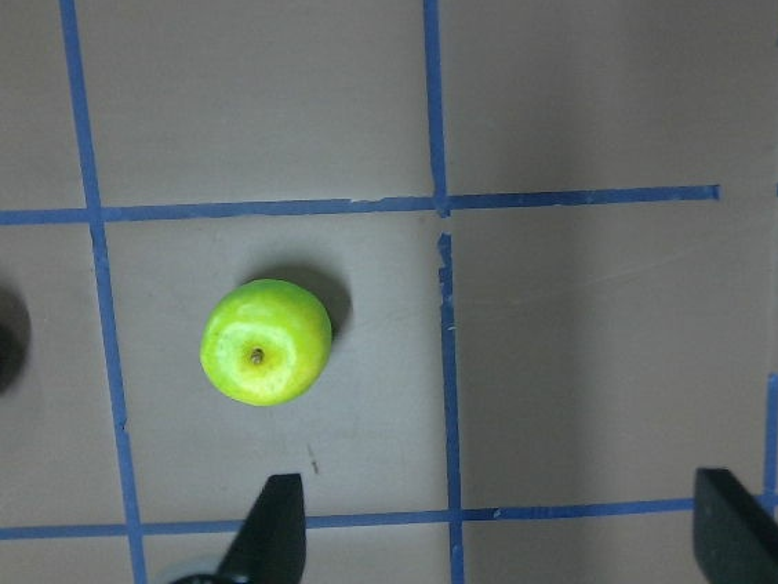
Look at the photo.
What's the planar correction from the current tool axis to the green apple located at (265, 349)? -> 4.9 inches to the left / 1.1 inches down
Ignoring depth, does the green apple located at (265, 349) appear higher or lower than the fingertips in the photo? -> higher
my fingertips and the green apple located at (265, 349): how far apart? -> around 10.4 inches
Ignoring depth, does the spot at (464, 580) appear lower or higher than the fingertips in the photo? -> lower
